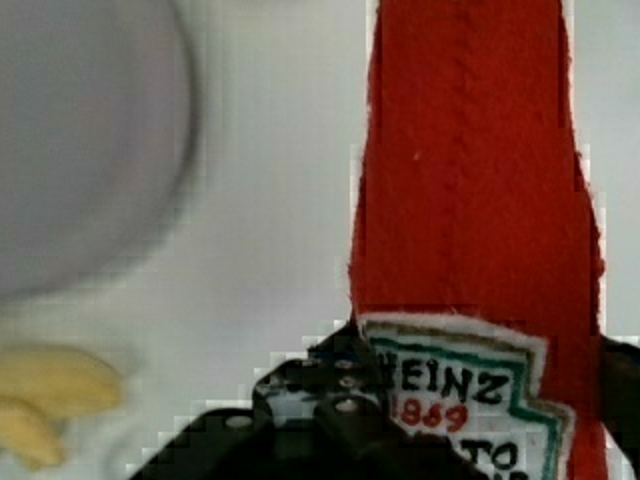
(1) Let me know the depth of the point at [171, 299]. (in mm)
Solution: 341 mm
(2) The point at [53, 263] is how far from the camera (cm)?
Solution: 33.9 cm
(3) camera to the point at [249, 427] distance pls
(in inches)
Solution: 4.0 in
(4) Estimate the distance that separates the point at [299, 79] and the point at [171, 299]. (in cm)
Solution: 13.9 cm
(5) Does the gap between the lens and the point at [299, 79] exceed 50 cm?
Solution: no
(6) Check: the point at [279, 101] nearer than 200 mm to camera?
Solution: no
